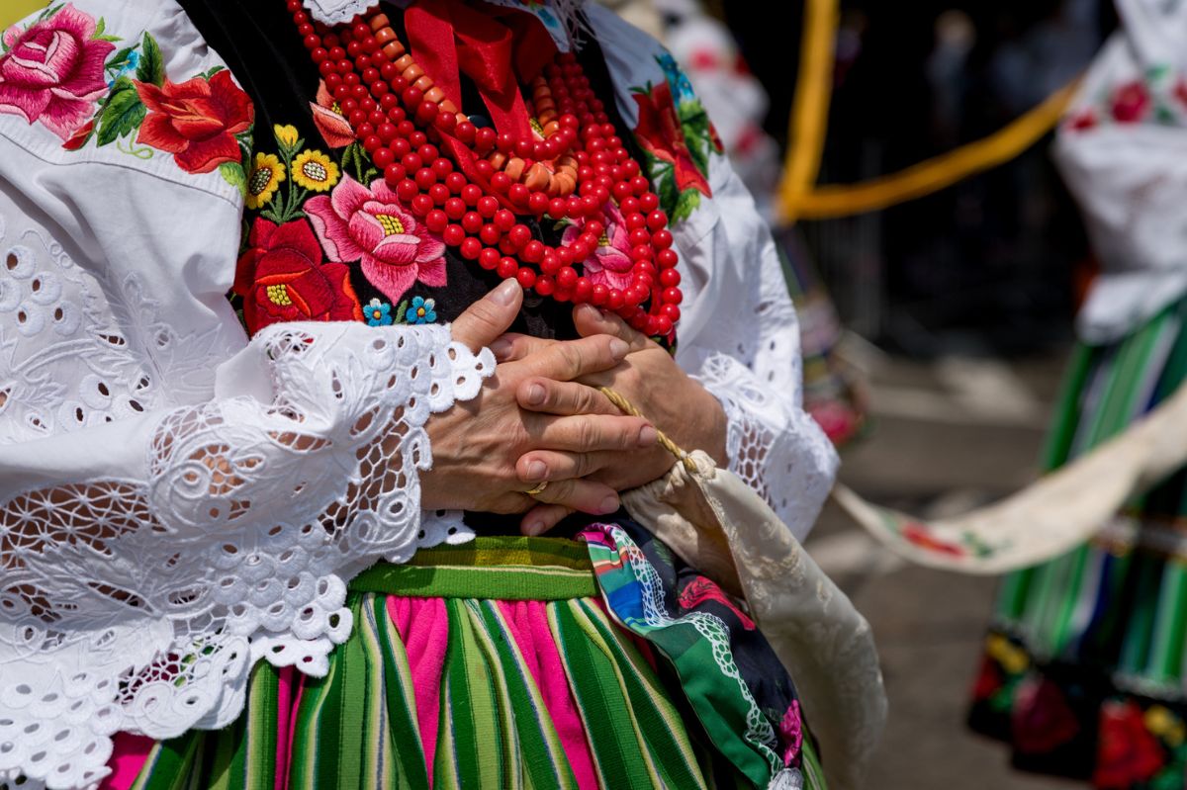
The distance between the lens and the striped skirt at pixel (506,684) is 36.7 in.
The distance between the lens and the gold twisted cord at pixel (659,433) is 38.7 in.
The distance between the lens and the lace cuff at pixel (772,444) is 42.2 in.
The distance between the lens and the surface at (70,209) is 35.3 in.
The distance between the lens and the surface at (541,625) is 37.5 in.
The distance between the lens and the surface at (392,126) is 38.3 in.
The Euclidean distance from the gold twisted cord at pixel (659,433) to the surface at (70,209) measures 12.2 in.
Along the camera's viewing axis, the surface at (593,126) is 41.0 in out.
